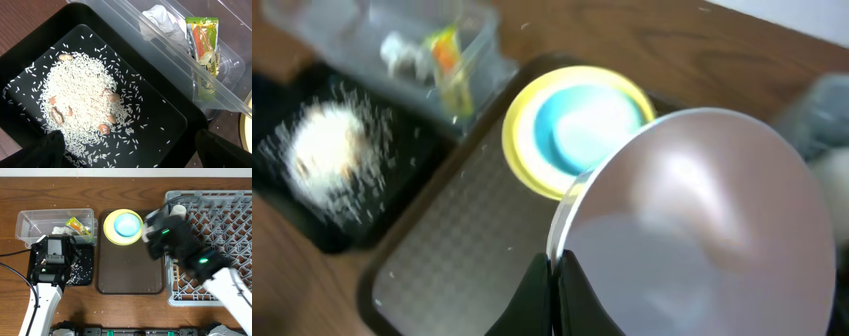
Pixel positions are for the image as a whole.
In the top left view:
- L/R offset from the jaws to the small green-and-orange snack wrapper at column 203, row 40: right: 12 cm
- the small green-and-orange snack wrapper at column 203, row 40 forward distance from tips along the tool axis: 18 cm
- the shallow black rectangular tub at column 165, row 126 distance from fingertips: 16 cm
